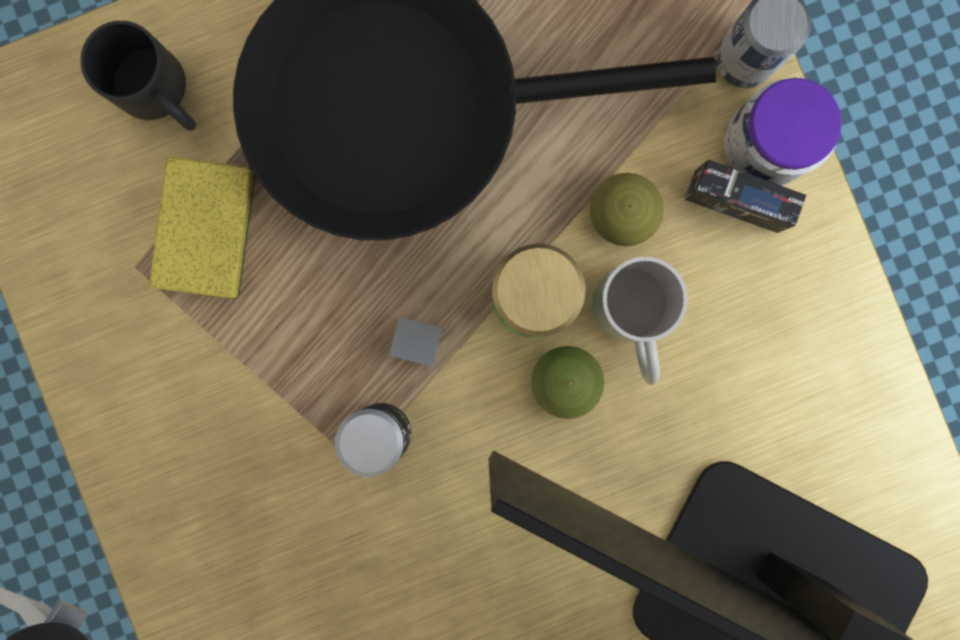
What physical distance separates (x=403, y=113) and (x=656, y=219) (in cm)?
24.0

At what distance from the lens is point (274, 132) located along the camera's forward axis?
1182 mm

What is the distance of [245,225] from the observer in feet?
3.835

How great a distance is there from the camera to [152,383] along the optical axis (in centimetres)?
118.4

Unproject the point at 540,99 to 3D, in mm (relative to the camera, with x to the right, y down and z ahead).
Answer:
(51, -187, 1145)

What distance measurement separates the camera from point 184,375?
1184mm

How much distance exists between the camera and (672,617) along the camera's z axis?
1.169 metres

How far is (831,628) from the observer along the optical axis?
0.927 metres

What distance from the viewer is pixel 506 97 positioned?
1.151 meters

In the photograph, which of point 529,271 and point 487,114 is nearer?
point 529,271

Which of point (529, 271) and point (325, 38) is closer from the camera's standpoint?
point (529, 271)

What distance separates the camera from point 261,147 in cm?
116.0

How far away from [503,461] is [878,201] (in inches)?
42.51

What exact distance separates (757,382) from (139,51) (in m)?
0.614

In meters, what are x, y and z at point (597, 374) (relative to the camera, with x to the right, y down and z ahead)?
(0.099, 0.046, 1.137)

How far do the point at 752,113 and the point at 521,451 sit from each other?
349 millimetres

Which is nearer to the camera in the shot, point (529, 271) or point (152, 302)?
point (529, 271)

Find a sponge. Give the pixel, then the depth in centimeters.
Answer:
[202, 227], 115.9 centimeters

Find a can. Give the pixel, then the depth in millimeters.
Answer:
(762, 41), 1053 millimeters
